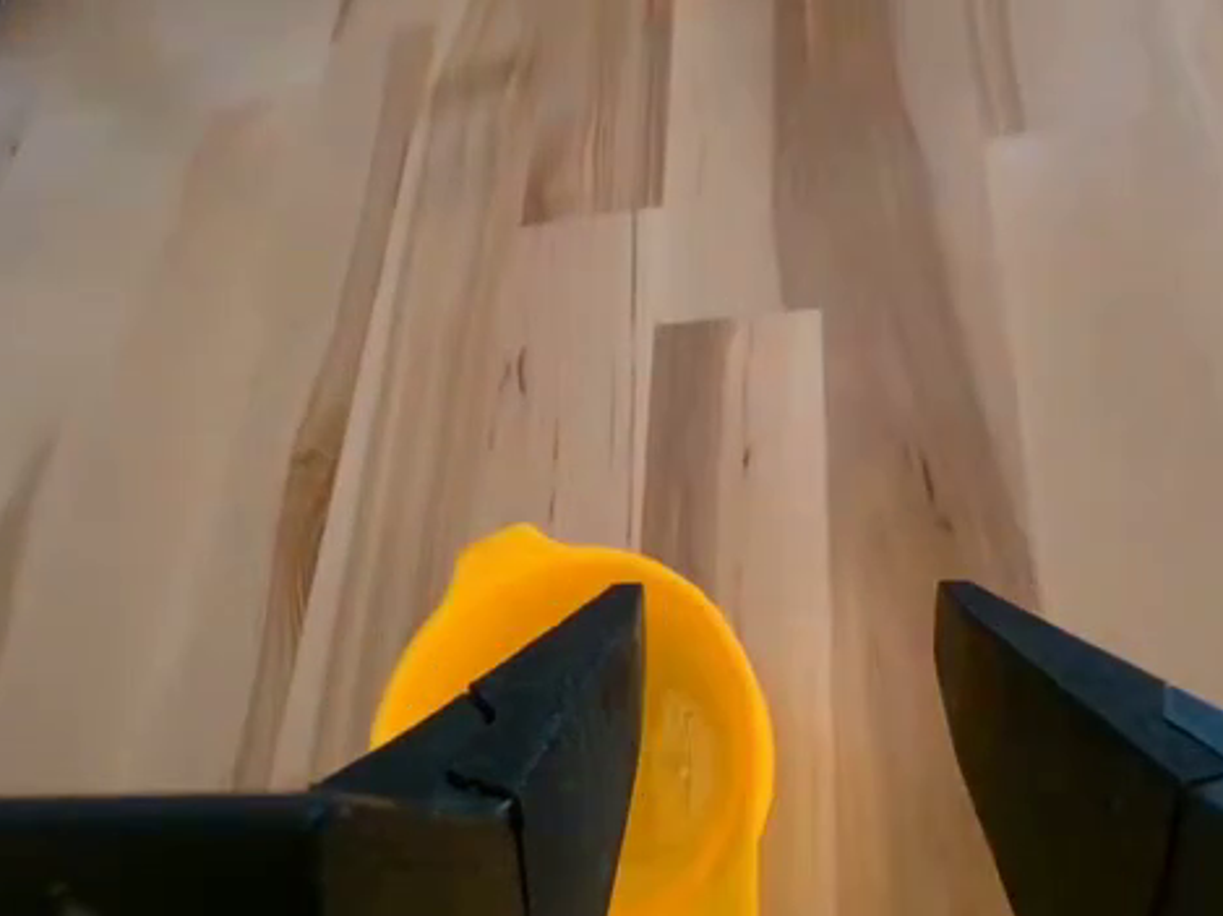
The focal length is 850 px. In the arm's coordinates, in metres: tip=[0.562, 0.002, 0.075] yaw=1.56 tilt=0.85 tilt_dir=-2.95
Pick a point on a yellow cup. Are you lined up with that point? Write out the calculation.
Yellow cup: at (713, 682)
Where the gripper would land, going straight down: (856, 721)
Error right in the image ≈ -0.023 m
Error up in the image ≈ 0.003 m
Image right, in the arm's axes = (cos(yaw), sin(yaw)) = (cos(1.56), sin(1.56)) = (0.011, 1.000)
Image up, in the arm's axes = (-sin(yaw), cos(yaw)) = (-1.000, 0.011)
Move = error right × image right + error up × image up = -0.023 × (0.011, 1.000) + 0.003 × (-1.000, 0.011) = (-0.003, -0.023) m
Goal = tip + move = (0.562, 0.002) + (-0.003, -0.023) = (0.559, -0.021) m
Distance to move = √((-0.003)² + (-0.023)²) = 0.023 m
Lined up (within 0.02 m)? 0.023 ≥ 0.02, so no
